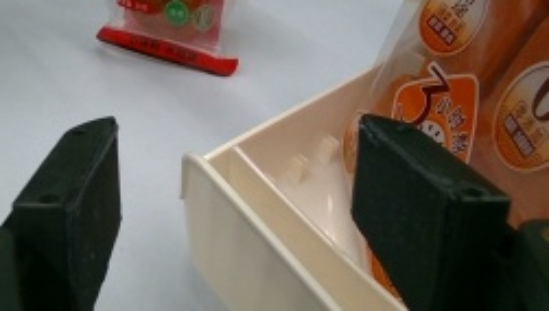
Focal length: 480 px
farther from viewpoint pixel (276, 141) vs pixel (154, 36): pixel (154, 36)
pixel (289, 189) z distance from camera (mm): 274
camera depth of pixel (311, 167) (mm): 282
